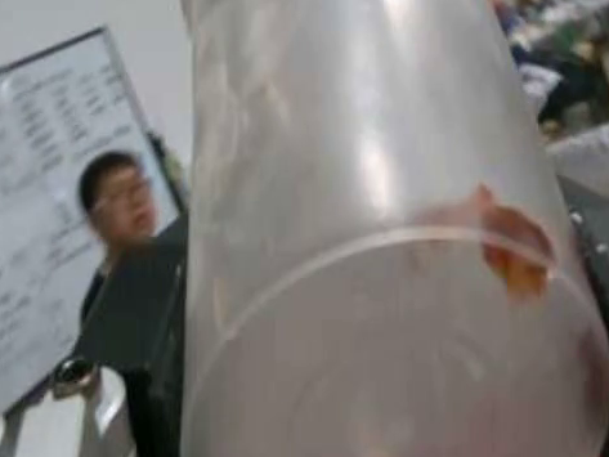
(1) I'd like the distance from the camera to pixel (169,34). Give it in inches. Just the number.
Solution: 114.7
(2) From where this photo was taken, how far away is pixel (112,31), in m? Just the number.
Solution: 2.702
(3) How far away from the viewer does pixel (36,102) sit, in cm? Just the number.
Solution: 241.4
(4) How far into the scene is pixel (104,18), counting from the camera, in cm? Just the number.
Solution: 267.9
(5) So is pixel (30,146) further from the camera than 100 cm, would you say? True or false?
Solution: true
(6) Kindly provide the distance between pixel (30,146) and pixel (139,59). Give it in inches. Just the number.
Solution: 23.5
